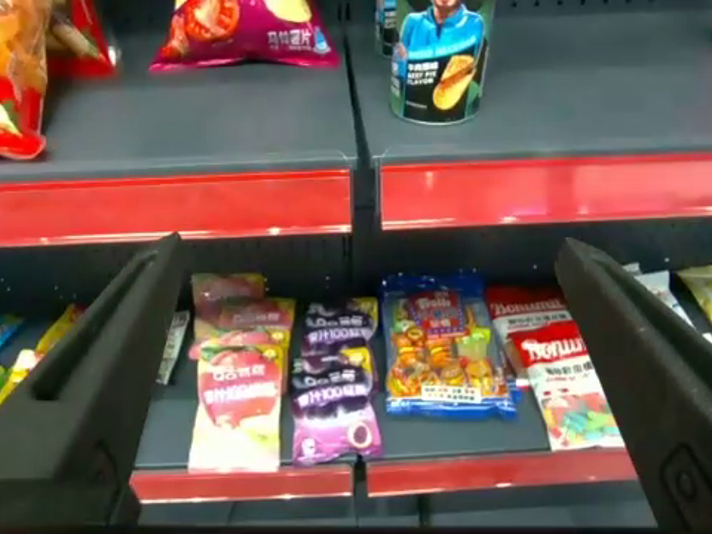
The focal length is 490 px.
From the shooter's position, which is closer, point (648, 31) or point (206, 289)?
point (648, 31)

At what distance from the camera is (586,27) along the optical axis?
514 mm

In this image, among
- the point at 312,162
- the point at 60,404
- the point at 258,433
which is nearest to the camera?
the point at 60,404

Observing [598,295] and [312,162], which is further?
[312,162]

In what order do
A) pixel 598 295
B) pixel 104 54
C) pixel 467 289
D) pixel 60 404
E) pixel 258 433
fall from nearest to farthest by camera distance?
pixel 60 404
pixel 598 295
pixel 104 54
pixel 258 433
pixel 467 289

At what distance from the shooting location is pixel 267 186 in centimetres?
30.0

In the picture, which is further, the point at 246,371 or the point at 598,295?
the point at 246,371

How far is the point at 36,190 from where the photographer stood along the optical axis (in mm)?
298

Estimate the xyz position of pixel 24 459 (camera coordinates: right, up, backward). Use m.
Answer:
(-0.046, -0.027, -0.064)

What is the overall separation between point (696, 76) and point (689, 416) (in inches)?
16.85

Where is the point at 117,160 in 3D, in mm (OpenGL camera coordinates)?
(-151, 67, -301)

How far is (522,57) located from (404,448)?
0.446 m

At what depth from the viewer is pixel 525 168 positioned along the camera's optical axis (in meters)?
0.300

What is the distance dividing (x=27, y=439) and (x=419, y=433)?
0.578m

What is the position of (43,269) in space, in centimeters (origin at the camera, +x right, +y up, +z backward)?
(-46.9, -0.4, -70.7)

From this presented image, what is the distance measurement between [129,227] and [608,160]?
302 millimetres

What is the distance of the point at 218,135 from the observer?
0.329 meters

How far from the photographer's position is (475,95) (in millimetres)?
343

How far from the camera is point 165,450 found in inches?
23.11

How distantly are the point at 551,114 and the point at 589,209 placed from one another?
0.253 feet

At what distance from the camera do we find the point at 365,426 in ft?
1.952

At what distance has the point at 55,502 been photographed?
60 millimetres

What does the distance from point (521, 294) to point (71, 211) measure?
2.144ft
